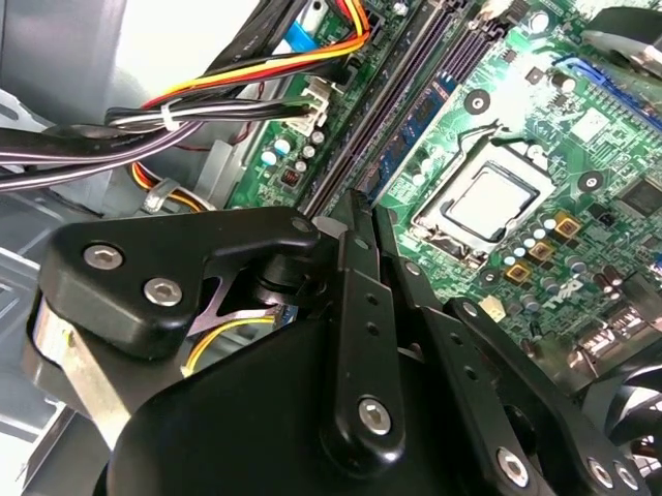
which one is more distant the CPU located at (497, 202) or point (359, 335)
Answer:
The CPU located at (497, 202).
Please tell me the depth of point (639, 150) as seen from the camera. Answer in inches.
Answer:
Approx. 7.8 in.
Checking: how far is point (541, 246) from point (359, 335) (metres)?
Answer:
Approx. 0.182 m.
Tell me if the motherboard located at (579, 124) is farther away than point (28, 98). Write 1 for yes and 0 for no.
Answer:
0
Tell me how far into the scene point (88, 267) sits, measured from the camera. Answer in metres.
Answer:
Approx. 0.071 m.
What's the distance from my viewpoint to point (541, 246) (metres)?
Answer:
Approx. 0.224 m.
